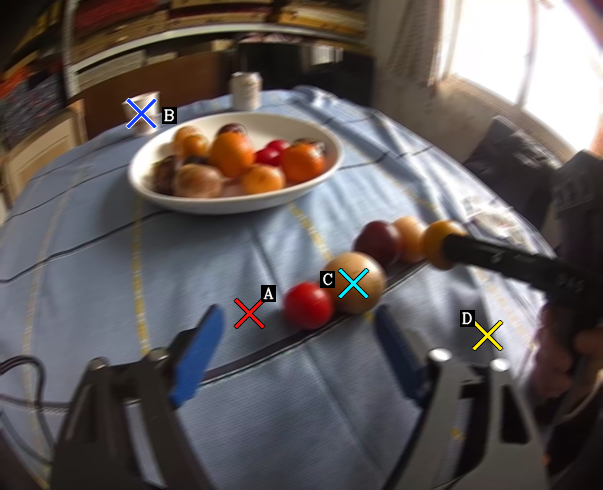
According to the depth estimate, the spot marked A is 15cm from the camera.
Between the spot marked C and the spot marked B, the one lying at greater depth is the spot marked B.
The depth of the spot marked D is 14cm.
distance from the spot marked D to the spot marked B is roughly 60cm
